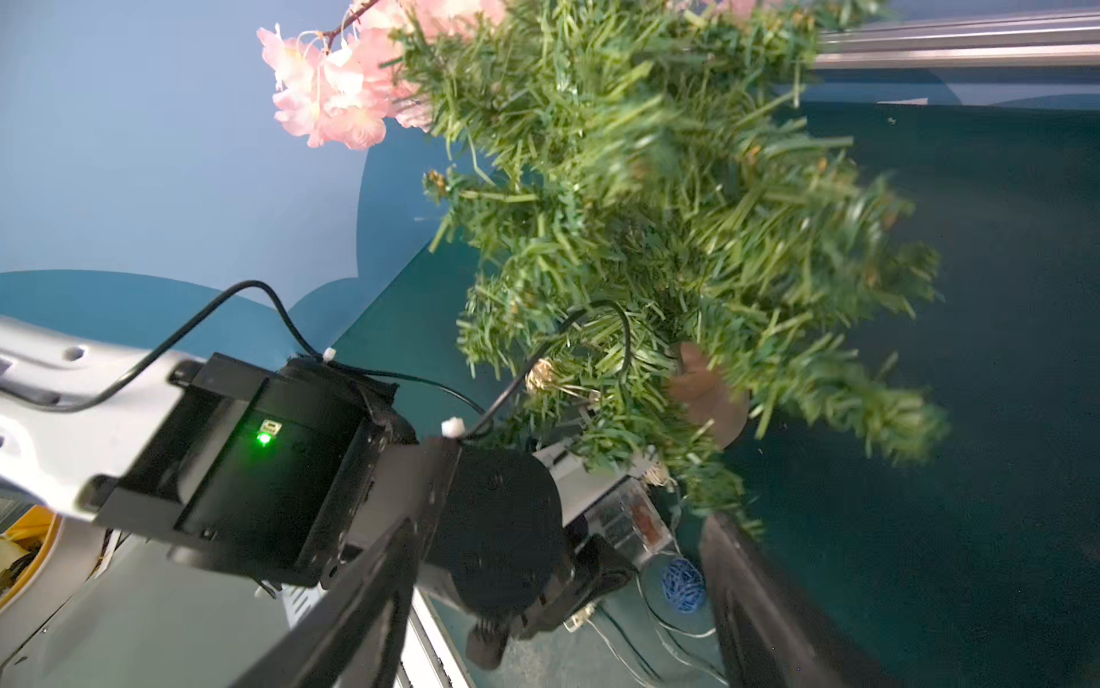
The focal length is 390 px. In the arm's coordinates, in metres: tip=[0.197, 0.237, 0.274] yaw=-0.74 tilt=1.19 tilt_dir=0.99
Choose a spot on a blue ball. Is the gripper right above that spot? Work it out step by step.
Blue ball: at (685, 583)
Going straight down, the gripper lands at: (696, 633)
Gap right in the image ≈ -0.001 m
Gap up in the image ≈ 0.029 m
Image right, in the arm's axes = (cos(yaw), sin(yaw)) = (cos(-0.74), sin(-0.74)) = (0.738, -0.674)
Image up, in the arm's axes = (-sin(yaw), cos(yaw)) = (0.674, 0.738)
Move = gap right × image right + gap up × image up = -0.001 × (0.738, -0.674) + 0.029 × (0.674, 0.738) = (0.019, 0.022) m
Target = tip + move = (0.197, 0.237) + (0.019, 0.022) = (0.216, 0.259) m
Length of the move = √(0.019² + 0.022²) = 0.029 m
Lined up (within 0.02 m)? 0.029 ≥ 0.02, so no
